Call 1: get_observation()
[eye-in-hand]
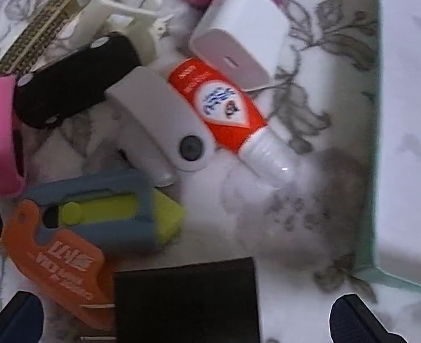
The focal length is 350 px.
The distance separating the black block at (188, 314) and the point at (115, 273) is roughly 3 cm.
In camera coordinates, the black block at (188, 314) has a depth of 11 cm.
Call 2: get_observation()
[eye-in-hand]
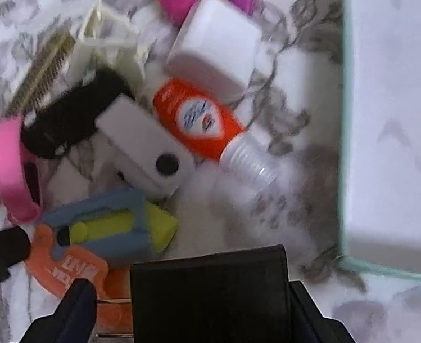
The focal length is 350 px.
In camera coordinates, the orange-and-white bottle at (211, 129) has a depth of 16 cm.
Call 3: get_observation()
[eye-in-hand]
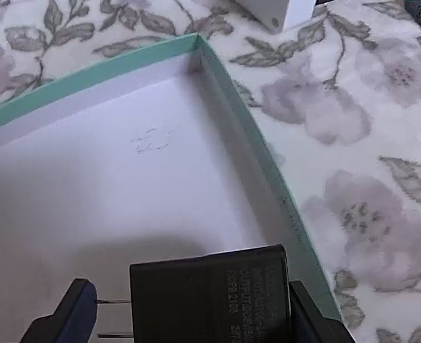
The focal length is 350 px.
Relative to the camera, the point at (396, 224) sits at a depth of 17 cm.
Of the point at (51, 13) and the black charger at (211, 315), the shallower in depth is the black charger at (211, 315).
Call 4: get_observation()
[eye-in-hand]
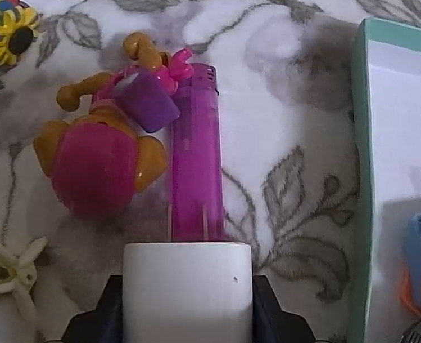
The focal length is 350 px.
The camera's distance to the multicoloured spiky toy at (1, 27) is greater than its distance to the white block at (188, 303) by 5 cm.
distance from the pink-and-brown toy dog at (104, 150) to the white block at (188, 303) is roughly 6 cm
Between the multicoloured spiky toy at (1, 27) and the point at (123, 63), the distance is 7 cm.
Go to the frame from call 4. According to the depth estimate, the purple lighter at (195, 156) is 13 cm from the camera.
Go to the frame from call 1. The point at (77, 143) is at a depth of 17 cm.
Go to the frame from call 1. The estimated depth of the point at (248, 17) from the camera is 15 cm.
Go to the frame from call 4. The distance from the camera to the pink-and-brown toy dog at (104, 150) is 11 cm.
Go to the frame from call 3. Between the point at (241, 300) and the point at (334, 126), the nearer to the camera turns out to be the point at (241, 300).
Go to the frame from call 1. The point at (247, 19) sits 15 cm from the camera.
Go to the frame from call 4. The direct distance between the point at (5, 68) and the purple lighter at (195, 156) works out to 13 cm.
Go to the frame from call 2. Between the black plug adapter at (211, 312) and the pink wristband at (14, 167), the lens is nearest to the black plug adapter.
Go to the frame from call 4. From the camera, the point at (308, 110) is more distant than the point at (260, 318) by 6 cm.
